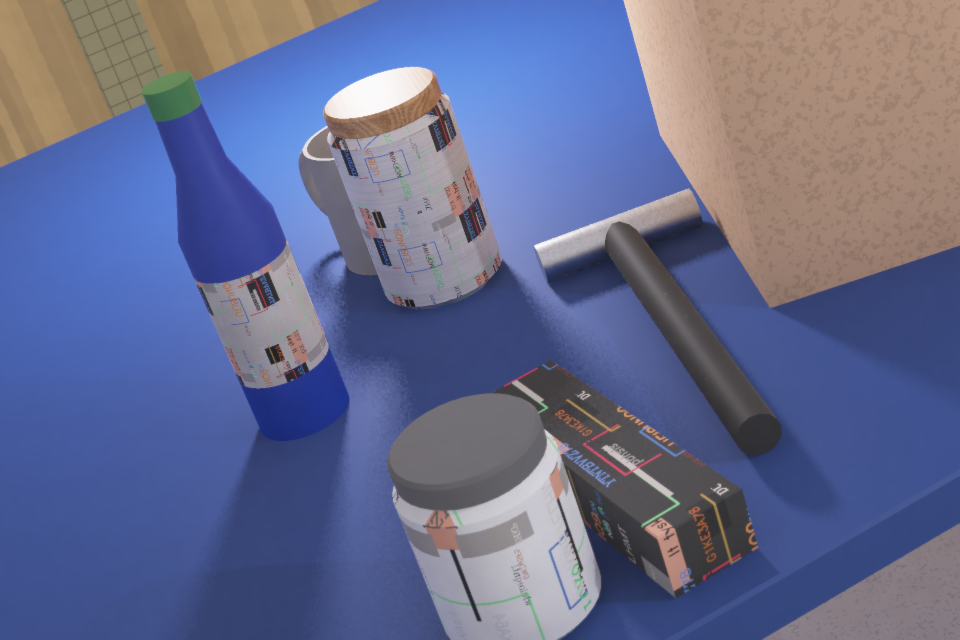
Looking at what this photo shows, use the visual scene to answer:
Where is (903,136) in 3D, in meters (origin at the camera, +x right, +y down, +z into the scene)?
(0.242, -0.105, 0.933)

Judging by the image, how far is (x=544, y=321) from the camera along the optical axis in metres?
1.042

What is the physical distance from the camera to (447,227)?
1.073 metres

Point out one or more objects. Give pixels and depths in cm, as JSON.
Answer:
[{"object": "box", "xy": [639, 484], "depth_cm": 79.4}, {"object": "jar", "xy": [412, 188], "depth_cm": 105.5}]

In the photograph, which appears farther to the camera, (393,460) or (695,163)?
(695,163)

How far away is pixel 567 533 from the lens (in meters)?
0.753

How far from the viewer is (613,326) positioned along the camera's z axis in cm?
101.0

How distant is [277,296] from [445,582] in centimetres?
27.5

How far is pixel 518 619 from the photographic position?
0.752 metres

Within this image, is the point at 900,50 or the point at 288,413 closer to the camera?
the point at 900,50

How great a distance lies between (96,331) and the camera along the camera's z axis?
4.067 ft

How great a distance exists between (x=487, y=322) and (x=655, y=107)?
0.250 metres

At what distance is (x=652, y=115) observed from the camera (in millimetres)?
1276

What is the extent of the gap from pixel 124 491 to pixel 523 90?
560mm

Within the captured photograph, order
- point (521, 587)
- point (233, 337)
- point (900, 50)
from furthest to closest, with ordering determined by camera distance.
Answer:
point (233, 337)
point (900, 50)
point (521, 587)

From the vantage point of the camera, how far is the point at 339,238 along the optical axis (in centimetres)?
118.1

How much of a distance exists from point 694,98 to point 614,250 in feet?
0.377

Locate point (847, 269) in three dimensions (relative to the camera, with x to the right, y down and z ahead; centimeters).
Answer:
(21.8, -3.0, 96.7)
